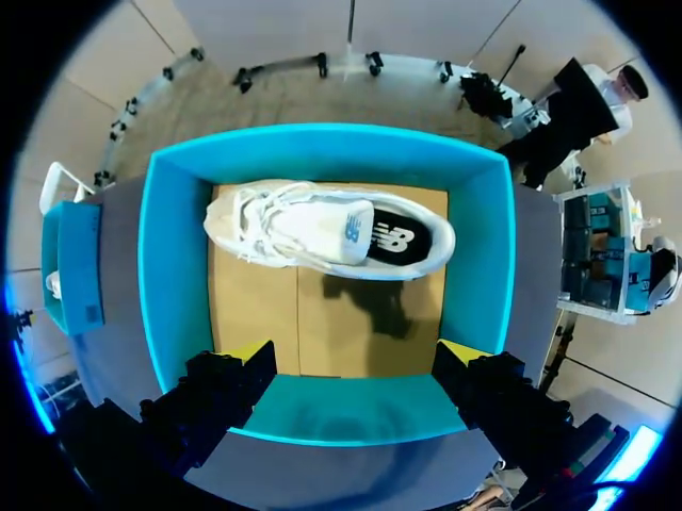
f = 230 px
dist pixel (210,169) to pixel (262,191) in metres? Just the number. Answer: 0.095
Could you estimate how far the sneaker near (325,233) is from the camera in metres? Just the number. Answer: 0.212
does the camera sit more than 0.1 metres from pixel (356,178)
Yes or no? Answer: yes
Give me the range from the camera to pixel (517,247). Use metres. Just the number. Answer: 0.327
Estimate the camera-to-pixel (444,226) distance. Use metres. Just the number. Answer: 0.185
